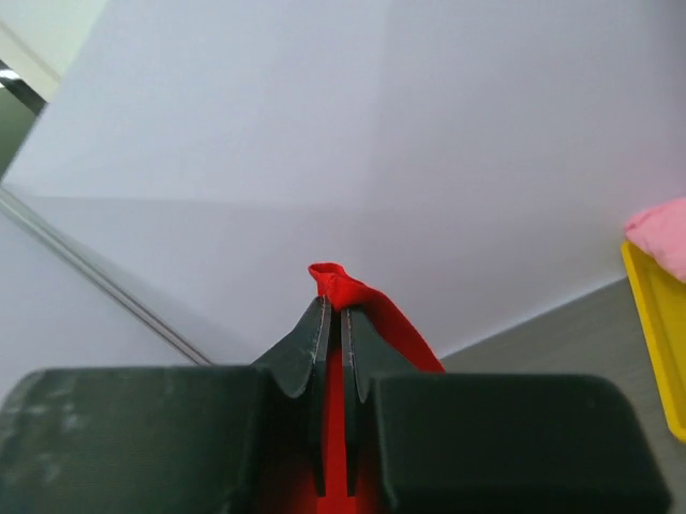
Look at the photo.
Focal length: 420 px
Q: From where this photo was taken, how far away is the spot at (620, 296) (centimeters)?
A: 71.2 cm
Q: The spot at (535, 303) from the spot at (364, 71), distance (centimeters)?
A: 54.8 cm
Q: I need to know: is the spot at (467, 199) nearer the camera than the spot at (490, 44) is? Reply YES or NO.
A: NO
